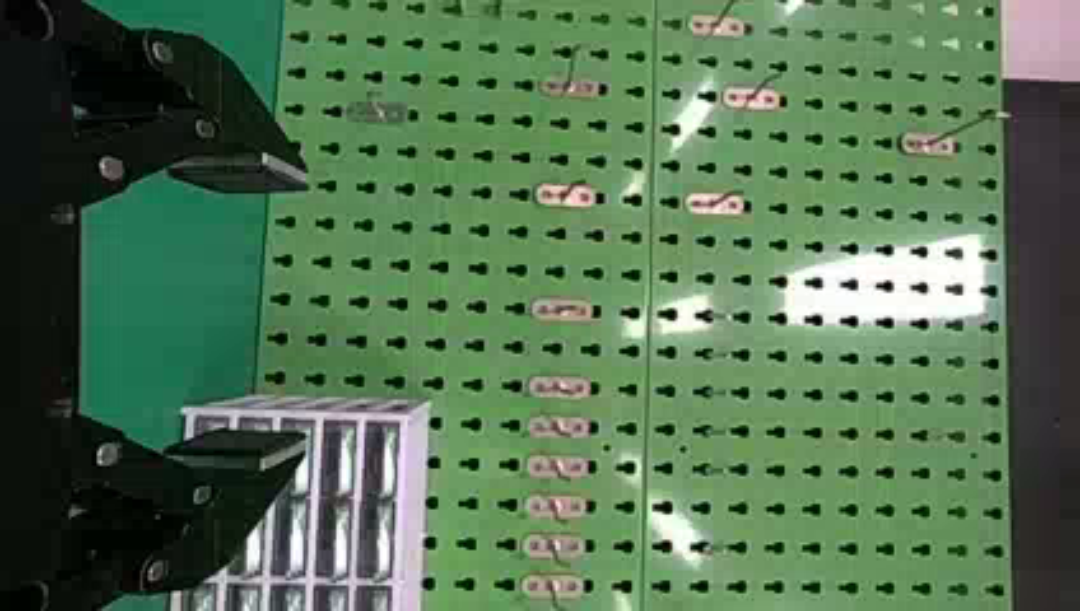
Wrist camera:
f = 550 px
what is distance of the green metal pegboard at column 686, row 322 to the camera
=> about 71.8 cm
